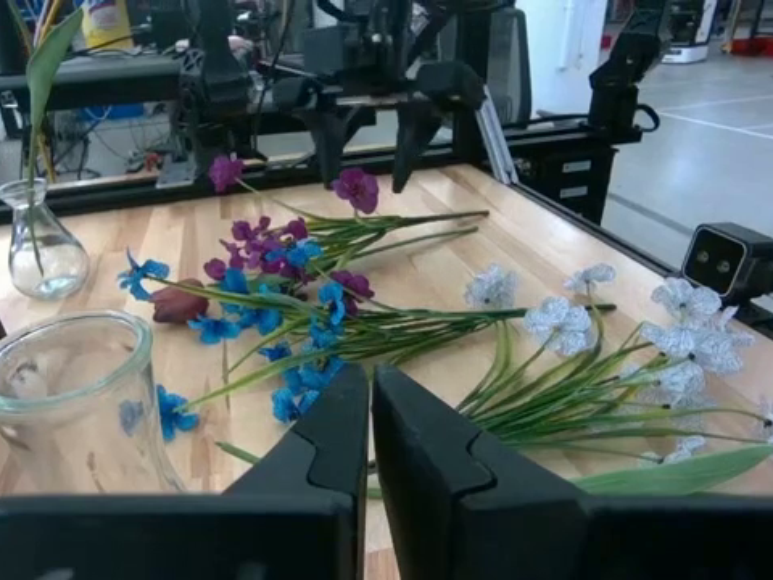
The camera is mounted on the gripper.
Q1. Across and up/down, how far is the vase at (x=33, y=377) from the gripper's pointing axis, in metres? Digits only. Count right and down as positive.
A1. -0.10, 0.02

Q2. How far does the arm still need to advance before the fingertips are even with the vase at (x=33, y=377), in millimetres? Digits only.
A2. 43

